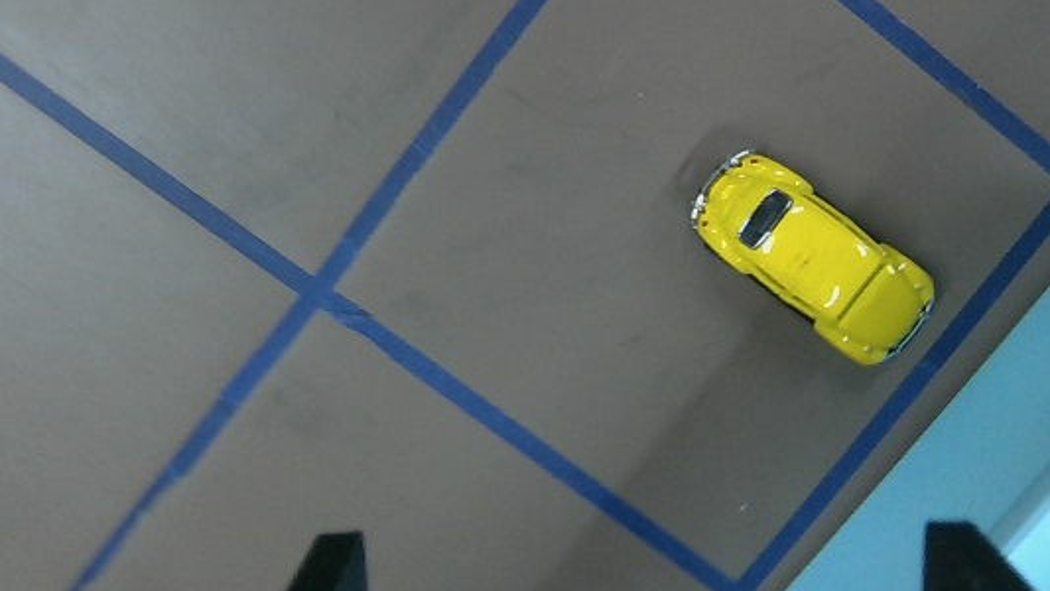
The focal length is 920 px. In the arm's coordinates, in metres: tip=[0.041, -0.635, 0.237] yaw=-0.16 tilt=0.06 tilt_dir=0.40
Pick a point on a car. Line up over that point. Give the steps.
Car: pixel (757, 215)
Spot straight below the gripper: (574, 303)
Gap right in the image ≈ 0.075 m
Gap up in the image ≈ 0.039 m
Image right, in the arm's axes = (cos(yaw), sin(yaw)) = (cos(-0.16), sin(-0.16)) = (0.987, -0.159)
Image up, in the arm's axes = (-sin(yaw), cos(yaw)) = (0.159, 0.987)
Move = gap right × image right + gap up × image up = 0.075 × (0.987, -0.159) + 0.039 × (0.159, 0.987) = (0.080, 0.027) m
New position = tip + move = (0.041, -0.635) + (0.080, 0.027) = (0.121, -0.608) m
Length of the move = √(0.080² + 0.027²) = 0.084 m
Lined up before moving (within 0.02 m)? 0.084 ≥ 0.02, so no
